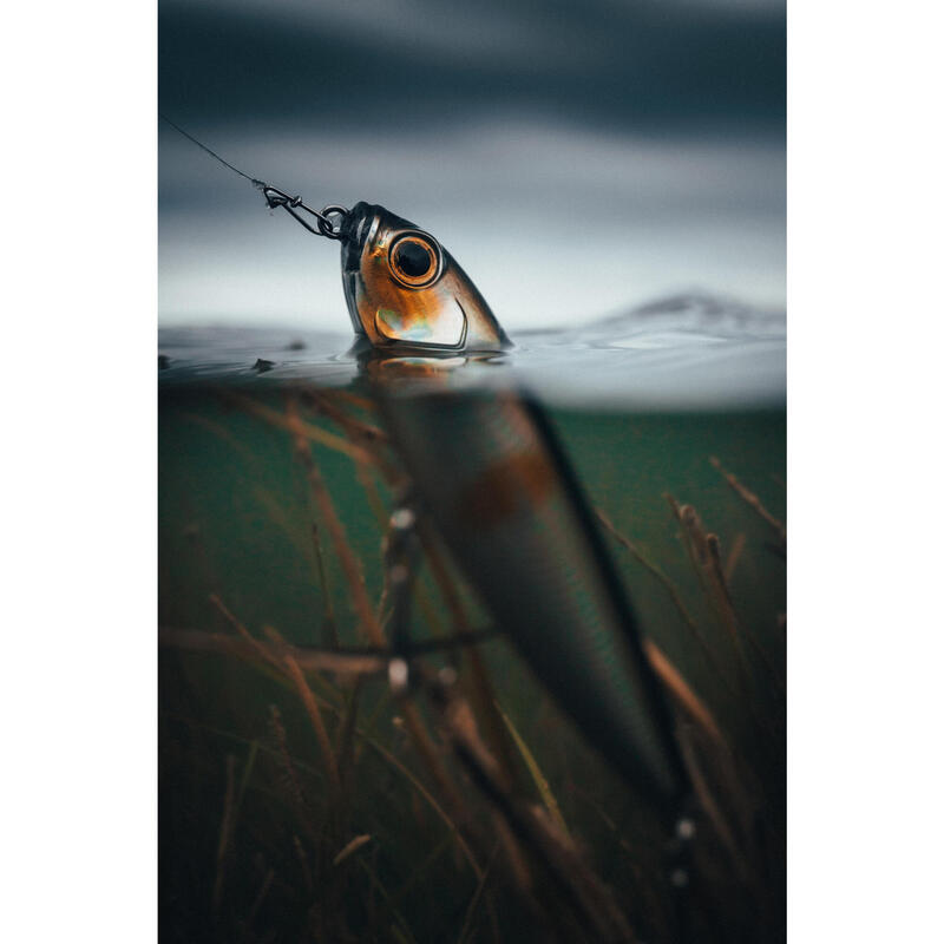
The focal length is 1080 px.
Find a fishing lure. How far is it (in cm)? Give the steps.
Position in the image: (499, 490)
Edge pixels: (169, 122), (679, 811)
Span in pixels = sqrt((679 - 169)^2 + (811 - 122)^2) = 857 px
Real span: about 14.5 cm
Depth = focal length * real span / span in pixels = 1080 * 14.5 / 857 = 18.3 cm
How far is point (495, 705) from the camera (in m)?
0.184
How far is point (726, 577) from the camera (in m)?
0.190
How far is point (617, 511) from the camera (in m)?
0.186
